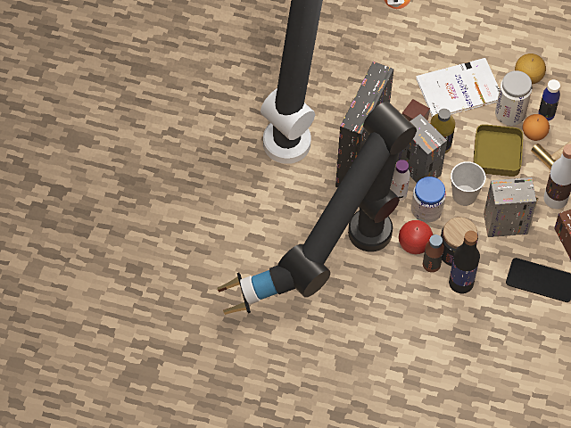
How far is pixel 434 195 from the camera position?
175.20 inches

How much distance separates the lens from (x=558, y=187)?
14.647ft

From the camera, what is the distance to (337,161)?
4467mm

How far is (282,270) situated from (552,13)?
1.20 meters

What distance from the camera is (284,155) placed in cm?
457.4

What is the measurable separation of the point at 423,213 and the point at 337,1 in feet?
2.25

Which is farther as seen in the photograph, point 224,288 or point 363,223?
point 363,223

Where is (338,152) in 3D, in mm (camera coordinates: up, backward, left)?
(147, -4427, -126)

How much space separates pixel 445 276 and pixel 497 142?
0.40 meters

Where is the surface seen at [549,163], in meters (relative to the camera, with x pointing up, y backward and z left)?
(0.124, -4.589, -0.649)

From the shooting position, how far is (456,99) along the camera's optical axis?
4690 mm

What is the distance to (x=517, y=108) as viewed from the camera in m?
4.59

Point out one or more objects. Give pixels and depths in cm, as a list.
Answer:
- cup (467, 182): 456.6 cm

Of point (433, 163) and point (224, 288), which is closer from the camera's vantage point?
point (224, 288)

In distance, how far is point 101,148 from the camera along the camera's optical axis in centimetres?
461.7

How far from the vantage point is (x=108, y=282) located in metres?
4.44

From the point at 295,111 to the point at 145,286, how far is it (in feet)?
1.80
